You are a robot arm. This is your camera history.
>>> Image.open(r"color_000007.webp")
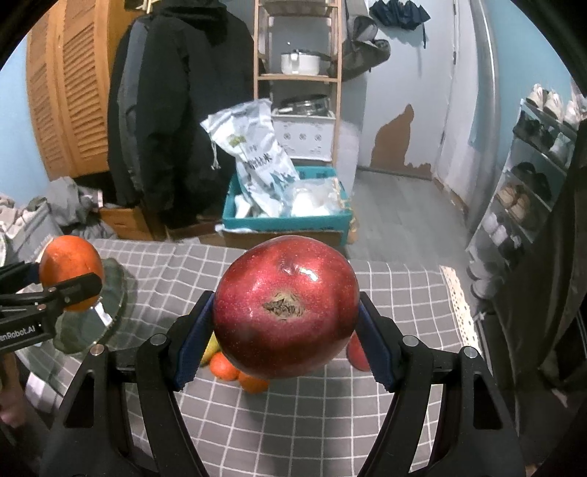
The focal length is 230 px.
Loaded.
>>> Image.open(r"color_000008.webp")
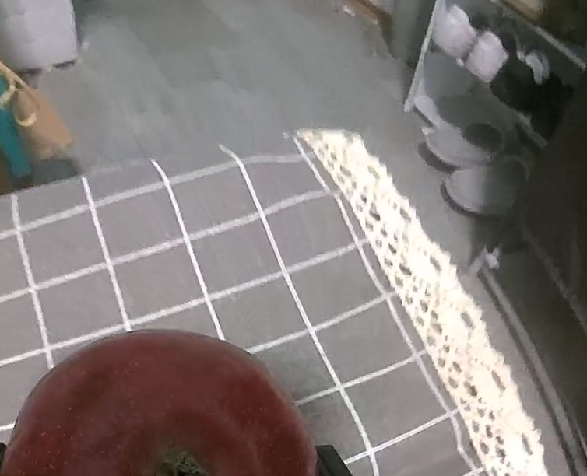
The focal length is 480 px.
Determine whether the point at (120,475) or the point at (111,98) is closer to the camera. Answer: the point at (120,475)
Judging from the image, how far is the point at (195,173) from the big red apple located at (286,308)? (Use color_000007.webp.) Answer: 72.1 cm
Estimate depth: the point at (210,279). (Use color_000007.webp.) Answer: 40.5 cm
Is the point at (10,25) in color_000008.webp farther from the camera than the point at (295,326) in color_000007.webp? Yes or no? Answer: yes
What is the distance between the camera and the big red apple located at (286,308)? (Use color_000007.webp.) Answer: 7.9 cm
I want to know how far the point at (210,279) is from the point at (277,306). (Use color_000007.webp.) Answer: 35.7 cm
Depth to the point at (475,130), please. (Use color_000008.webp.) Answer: 98.6 cm
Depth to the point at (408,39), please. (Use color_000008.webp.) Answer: 120.5 cm
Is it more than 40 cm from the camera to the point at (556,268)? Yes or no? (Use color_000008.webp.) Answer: yes
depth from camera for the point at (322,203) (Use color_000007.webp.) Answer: 61.5 cm
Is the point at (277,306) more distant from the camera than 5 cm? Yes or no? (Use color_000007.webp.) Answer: yes
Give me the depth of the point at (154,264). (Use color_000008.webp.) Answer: 22.6 cm
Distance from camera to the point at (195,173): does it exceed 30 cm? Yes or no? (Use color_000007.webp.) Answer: yes
